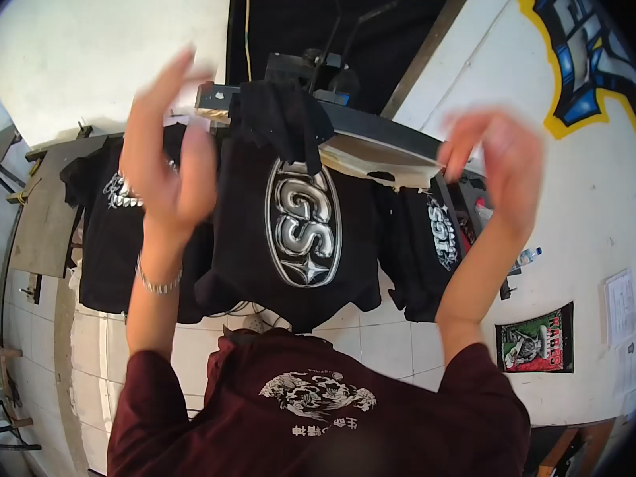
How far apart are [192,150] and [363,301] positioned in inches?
24.85

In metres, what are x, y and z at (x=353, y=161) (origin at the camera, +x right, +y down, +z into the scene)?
(0.050, -0.104, 0.319)

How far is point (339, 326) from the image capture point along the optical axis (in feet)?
4.556

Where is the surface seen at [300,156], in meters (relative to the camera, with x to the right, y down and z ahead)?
(-0.018, -0.087, 0.252)

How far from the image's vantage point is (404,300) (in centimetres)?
75.1

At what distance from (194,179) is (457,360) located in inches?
14.20

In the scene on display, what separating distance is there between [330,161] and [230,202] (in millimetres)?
347

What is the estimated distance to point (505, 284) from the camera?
0.881m

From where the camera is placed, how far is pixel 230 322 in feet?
4.014

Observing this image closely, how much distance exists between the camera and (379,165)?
0.337 meters

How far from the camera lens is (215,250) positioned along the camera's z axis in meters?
0.527

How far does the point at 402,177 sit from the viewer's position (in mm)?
321

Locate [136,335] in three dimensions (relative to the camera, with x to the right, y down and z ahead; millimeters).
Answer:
(-232, 128, 235)

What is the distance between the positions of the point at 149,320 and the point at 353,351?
132.5 cm

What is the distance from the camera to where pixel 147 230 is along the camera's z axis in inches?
7.40

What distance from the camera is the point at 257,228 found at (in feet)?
1.821
